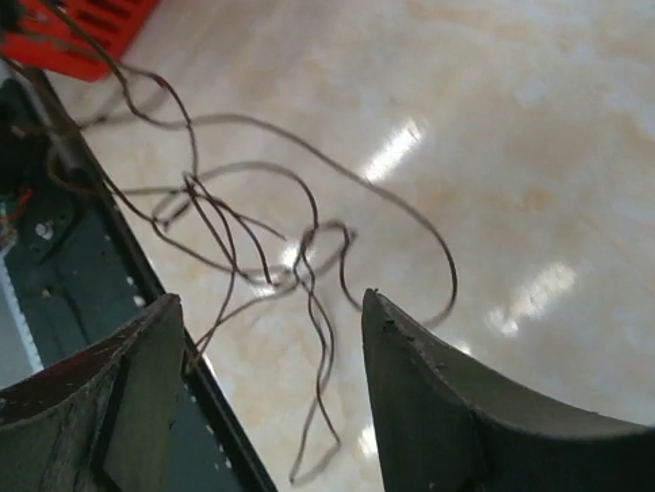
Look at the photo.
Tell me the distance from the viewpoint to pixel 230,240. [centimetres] around 34.3 cm
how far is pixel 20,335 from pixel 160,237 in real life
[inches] around 6.8 in
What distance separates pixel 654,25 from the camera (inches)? around 9.7 in
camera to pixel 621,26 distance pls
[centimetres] around 25.2 cm
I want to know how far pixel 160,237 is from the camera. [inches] around 14.7 in
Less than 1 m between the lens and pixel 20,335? yep
